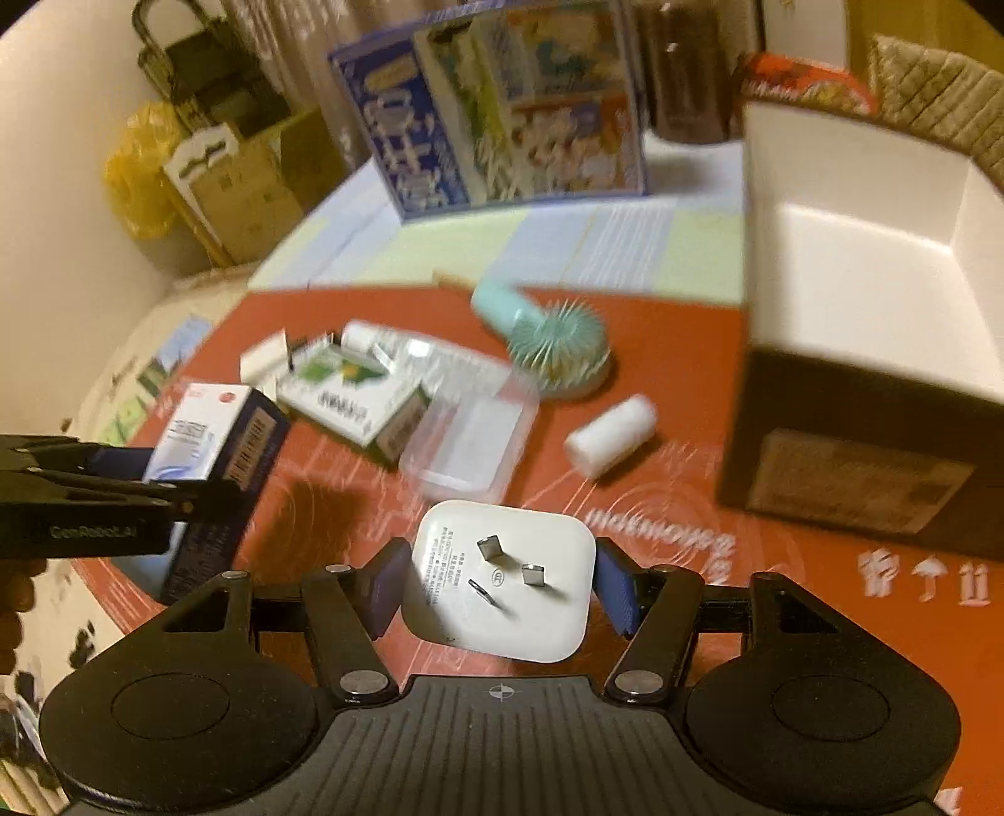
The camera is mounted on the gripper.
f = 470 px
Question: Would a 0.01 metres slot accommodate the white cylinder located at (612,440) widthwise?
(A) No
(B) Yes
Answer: (A) No

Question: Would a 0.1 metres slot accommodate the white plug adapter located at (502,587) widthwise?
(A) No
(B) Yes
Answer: (B) Yes

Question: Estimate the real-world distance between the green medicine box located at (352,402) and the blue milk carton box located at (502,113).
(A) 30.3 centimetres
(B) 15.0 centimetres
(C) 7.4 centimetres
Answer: (A) 30.3 centimetres

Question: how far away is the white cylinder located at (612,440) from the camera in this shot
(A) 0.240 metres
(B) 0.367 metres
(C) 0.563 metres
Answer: (A) 0.240 metres

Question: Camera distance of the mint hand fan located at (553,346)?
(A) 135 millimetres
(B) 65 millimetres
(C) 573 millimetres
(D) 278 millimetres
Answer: (D) 278 millimetres

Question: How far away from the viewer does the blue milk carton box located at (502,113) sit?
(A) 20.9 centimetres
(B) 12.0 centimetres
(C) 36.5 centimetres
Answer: (C) 36.5 centimetres

